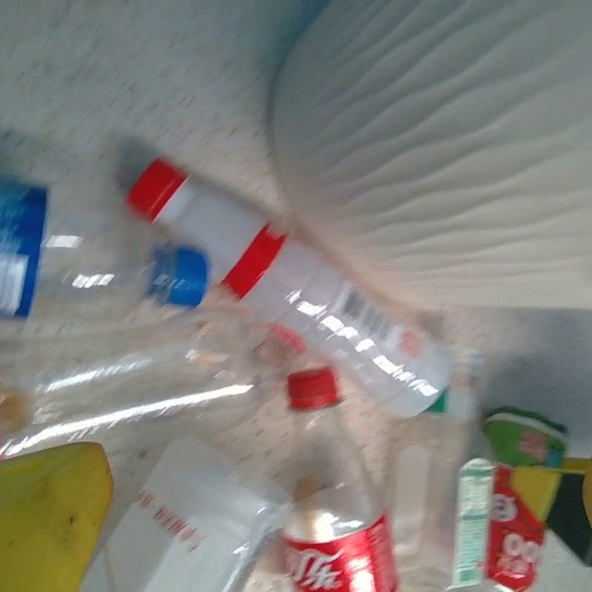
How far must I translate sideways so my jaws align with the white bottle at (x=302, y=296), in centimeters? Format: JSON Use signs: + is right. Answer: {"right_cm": -2.3}
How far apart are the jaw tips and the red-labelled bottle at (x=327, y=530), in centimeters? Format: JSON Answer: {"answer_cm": 18.4}
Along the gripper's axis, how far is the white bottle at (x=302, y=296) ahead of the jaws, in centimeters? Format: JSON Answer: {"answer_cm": 15.7}
